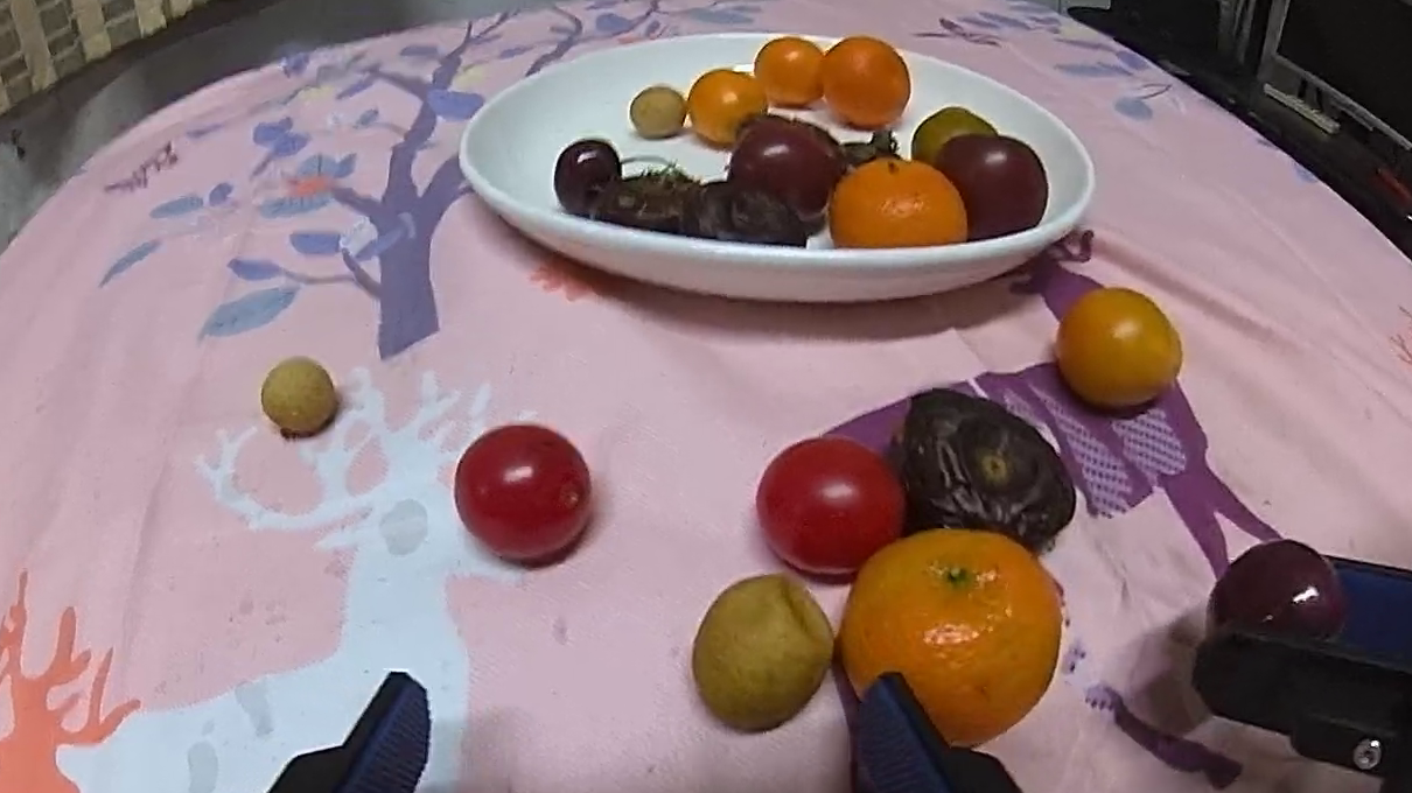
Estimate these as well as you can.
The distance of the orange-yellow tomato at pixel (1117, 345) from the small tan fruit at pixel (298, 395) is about 24 centimetres.
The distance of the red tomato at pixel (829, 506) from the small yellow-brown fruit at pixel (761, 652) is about 3 centimetres.
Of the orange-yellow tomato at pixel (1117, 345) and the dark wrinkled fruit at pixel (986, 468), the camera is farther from the orange-yellow tomato.
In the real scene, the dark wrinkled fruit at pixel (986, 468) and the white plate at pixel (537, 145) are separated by 24 centimetres, point to point.
